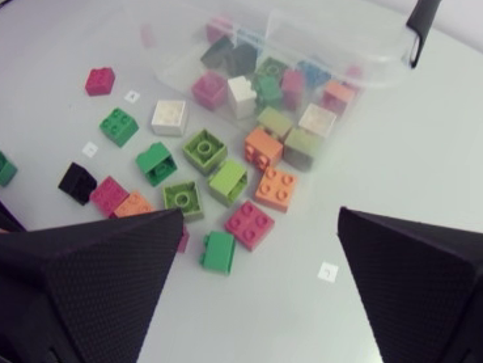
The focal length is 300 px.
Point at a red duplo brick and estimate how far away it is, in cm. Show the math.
Location: (248, 224)
Edge pixels: (236, 213), (263, 237)
Apparent span = sqrt((263 - 236)^2 + (237 - 213)^2) = 36 px
Physical span: about 3.1 cm
Distance = focal length * physical span / apparent span = 300 * 3.1 / 36 = 25.8 cm
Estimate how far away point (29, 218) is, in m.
0.248
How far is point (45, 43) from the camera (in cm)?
40.8
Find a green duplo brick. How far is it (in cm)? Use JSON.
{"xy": [121, 127], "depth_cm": 29.5}
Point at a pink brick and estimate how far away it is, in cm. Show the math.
Location: (211, 85)
Edge pixels: (199, 78), (223, 102)
Apparent span = sqrt((223 - 199)^2 + (102 - 78)^2) = 34 px
Physical span: about 3.3 cm
Distance = focal length * physical span / apparent span = 300 * 3.3 / 34 = 29.1 cm
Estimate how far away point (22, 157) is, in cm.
28.7
